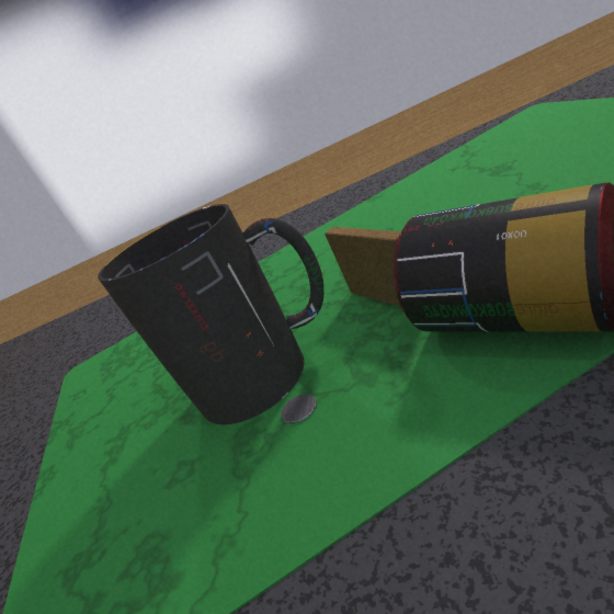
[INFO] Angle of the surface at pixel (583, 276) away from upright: 19 degrees
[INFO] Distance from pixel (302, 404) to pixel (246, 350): 5 cm
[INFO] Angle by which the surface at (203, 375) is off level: 88 degrees
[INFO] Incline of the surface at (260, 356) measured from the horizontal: 88 degrees
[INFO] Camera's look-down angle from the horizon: 26 degrees
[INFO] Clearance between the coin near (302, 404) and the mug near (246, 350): 1 cm
